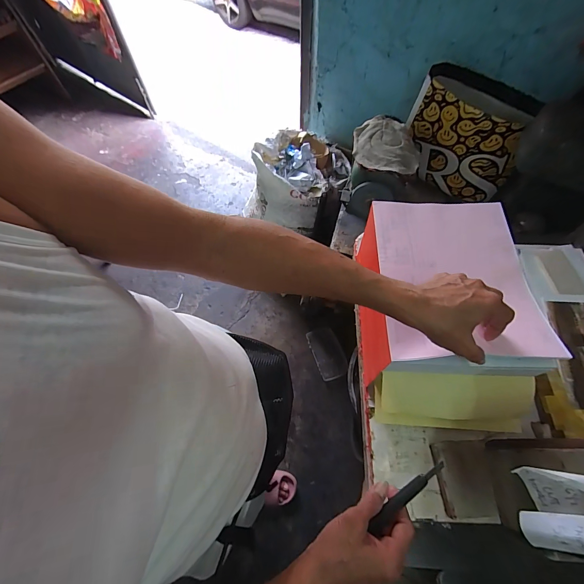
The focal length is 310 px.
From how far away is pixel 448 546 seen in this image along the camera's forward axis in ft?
1.479

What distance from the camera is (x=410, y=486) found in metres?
0.364

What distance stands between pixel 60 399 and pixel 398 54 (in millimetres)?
1208

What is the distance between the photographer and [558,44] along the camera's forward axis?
2.447 ft

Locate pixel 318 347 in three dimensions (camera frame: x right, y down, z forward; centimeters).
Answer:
(12.7, 27.1, 150.2)

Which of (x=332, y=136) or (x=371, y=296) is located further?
(x=332, y=136)

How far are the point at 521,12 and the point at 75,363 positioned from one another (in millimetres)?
1157

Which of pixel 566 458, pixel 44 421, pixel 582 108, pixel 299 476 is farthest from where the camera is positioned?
pixel 299 476

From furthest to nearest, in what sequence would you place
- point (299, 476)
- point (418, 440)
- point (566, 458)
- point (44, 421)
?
point (299, 476)
point (418, 440)
point (566, 458)
point (44, 421)

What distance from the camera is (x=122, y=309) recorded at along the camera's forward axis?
0.730 feet

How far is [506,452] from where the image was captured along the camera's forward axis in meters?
0.359

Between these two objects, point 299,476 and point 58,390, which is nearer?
point 58,390

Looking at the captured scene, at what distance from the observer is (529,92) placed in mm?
853

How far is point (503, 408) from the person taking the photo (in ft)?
1.433

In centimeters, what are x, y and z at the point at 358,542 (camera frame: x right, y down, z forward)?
(7.1, 26.7, 32.7)

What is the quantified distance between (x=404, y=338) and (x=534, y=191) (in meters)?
0.657

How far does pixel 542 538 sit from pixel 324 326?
1.226m

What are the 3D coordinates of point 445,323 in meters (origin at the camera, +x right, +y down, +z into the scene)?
(0.163, 0.033, 0.327)

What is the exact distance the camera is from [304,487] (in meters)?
1.237

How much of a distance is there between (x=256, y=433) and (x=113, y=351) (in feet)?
0.771

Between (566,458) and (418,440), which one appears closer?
(566,458)

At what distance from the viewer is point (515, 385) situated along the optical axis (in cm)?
43.7

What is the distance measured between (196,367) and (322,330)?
1208 millimetres
